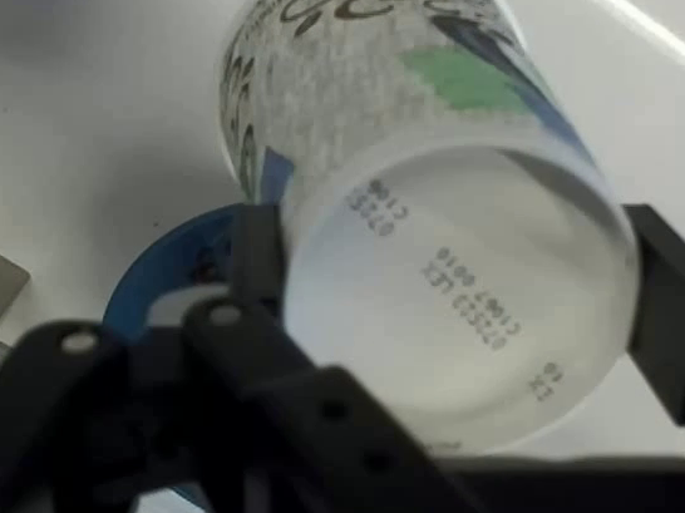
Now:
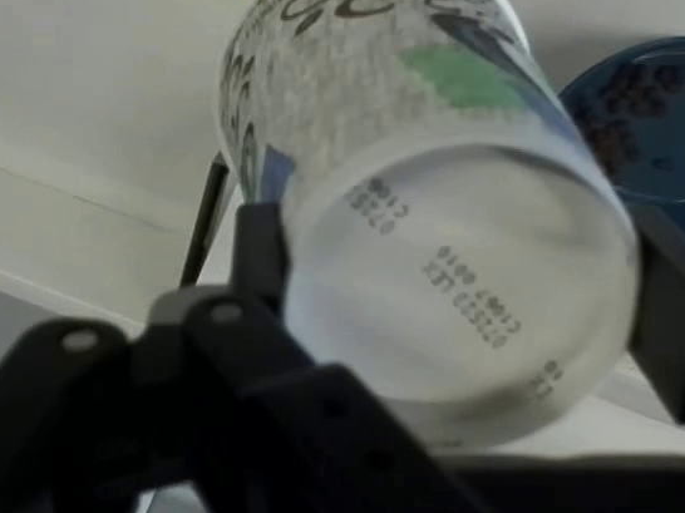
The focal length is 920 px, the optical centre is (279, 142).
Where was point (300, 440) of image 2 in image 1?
on the gripper
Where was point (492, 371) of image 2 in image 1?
moved
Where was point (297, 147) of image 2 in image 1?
moved
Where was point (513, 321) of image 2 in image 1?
moved
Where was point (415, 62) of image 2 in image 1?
moved
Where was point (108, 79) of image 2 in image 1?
out of view
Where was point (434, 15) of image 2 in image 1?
moved
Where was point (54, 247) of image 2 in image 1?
out of view
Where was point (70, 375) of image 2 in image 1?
on the gripper
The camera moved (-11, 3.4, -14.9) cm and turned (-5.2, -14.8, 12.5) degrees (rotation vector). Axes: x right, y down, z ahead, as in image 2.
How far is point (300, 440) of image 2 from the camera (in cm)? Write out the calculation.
Same point in image 1: it moves with the camera, so can't triangulate
Estimated depth ≈ 9.1 cm
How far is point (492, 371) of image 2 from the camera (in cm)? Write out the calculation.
Same point in image 1: it moved, so can't triangulate
Estimated depth ≈ 15.7 cm
